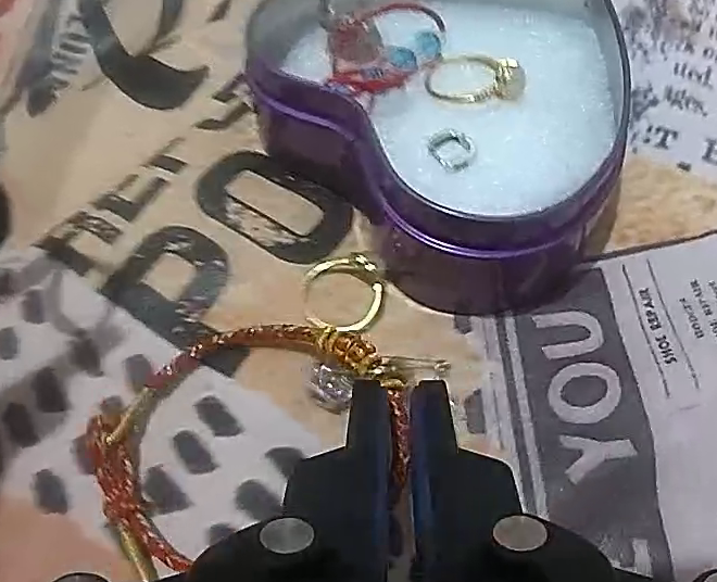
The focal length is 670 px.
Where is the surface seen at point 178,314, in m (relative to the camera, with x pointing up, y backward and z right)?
(-0.006, -0.151, -0.041)

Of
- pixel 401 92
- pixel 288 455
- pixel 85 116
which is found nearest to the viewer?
pixel 288 455

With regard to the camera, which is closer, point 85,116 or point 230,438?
point 230,438

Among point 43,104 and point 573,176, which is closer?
point 573,176

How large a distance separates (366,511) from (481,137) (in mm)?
95

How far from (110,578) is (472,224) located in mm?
99

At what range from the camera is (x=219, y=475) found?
5.08 inches

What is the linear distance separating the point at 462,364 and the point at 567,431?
28 mm

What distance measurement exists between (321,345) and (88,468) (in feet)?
0.19

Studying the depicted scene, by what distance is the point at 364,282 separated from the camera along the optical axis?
15.9cm

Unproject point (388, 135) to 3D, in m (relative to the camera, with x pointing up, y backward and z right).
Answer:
(0.035, -0.148, 0.007)

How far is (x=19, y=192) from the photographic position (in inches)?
7.58

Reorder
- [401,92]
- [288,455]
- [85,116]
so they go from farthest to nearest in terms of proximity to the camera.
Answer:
[85,116]
[401,92]
[288,455]

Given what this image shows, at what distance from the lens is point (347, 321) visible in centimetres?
15.3

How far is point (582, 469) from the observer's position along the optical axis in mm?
128

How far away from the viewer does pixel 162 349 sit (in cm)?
14.6

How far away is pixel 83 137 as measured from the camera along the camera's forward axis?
0.20 meters

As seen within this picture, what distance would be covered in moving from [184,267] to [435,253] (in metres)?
0.06

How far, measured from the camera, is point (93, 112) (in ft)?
0.68

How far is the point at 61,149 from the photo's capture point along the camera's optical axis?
201 mm

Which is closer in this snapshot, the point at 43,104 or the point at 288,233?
the point at 288,233

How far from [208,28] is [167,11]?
42 millimetres

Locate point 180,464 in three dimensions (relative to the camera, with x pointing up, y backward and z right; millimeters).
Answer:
(-35, -130, -36)
